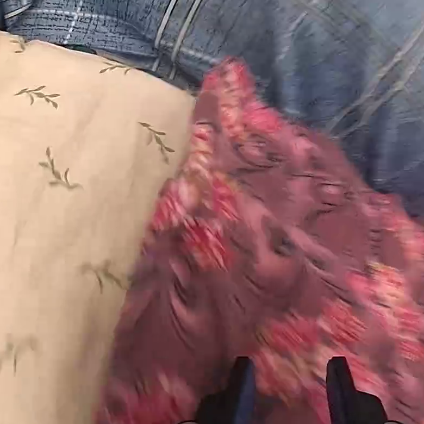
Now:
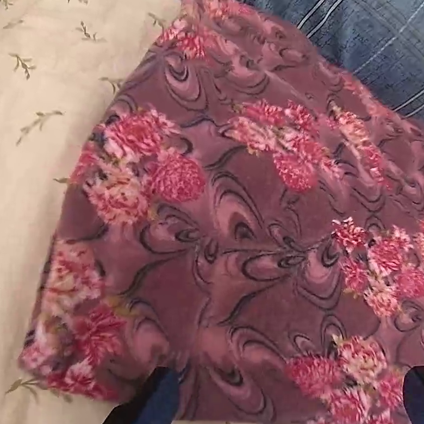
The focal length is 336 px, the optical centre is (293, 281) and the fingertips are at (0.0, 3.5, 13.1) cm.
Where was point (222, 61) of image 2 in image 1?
[247, 247]
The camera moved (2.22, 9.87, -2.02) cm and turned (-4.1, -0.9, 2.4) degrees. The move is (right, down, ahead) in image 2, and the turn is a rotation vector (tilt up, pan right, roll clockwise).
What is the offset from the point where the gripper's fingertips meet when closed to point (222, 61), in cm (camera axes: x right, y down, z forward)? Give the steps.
In image 1: (247, 247)
Lens distortion: too large to triangulate
Depth ≈ 15.0 cm
Right of the camera ≈ -3.8 cm
Down from the camera ≈ -11.9 cm
Offset = (right, down, depth) - fingertips = (-3.8, -11.9, 15.0) - (0.0, 3.5, 13.1) = (-3.8, -15.4, 1.9) cm
Is that point where the fingertips would close? no
